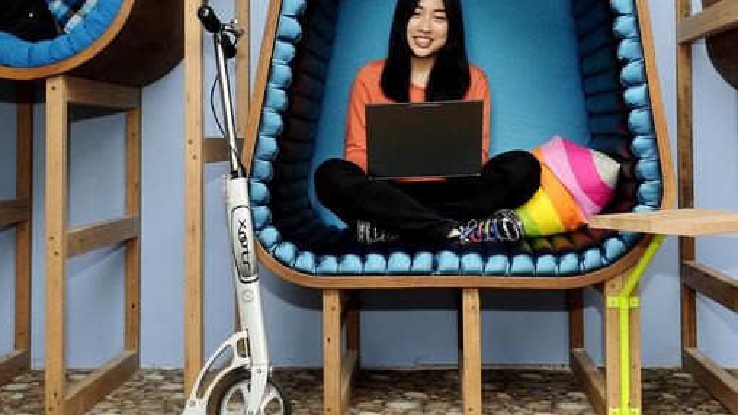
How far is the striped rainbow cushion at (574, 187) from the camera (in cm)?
204.3
